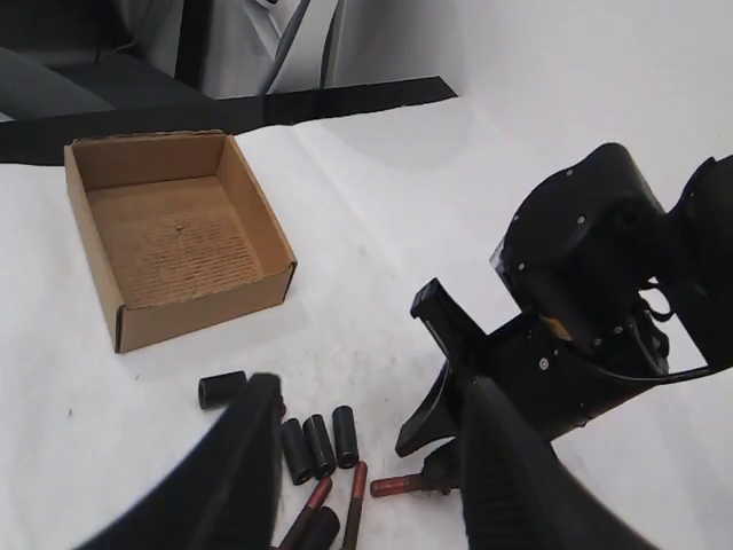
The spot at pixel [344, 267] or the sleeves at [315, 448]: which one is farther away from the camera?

spot at pixel [344, 267]

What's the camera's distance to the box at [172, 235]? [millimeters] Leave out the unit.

426

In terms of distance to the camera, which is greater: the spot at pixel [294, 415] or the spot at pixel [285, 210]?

spot at pixel [285, 210]

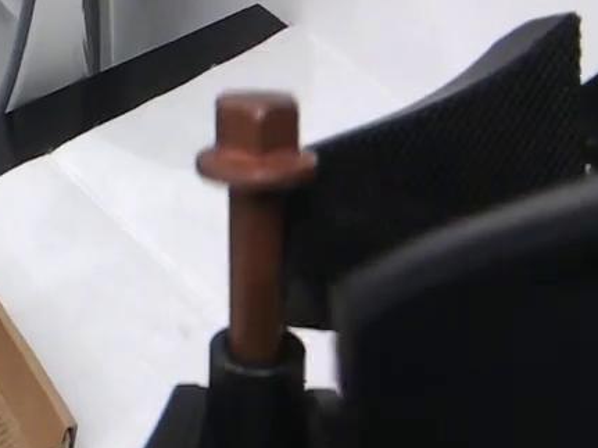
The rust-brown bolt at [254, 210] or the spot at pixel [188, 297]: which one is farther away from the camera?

spot at pixel [188, 297]

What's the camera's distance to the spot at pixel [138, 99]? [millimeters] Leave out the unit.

506

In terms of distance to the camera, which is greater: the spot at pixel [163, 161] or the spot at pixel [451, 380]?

spot at pixel [163, 161]

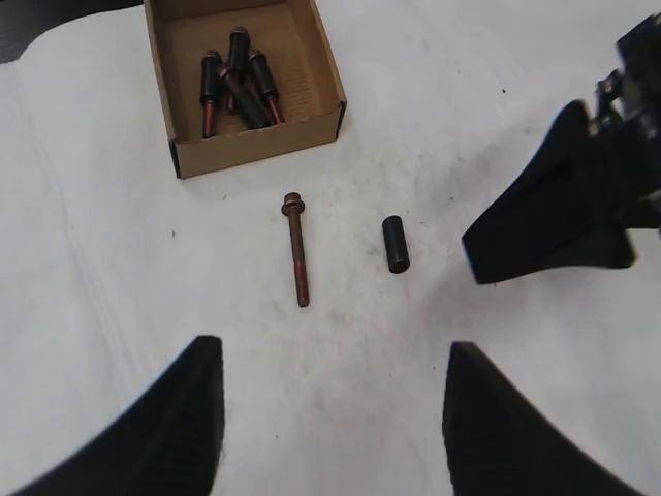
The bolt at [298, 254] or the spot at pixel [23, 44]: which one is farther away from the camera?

spot at pixel [23, 44]

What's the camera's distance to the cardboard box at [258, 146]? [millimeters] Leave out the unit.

369

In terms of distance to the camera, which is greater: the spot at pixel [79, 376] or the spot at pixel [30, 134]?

spot at pixel [30, 134]

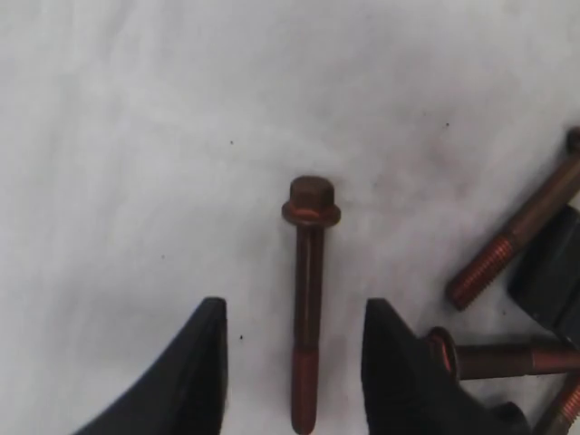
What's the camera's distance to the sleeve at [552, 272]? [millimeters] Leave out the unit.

141

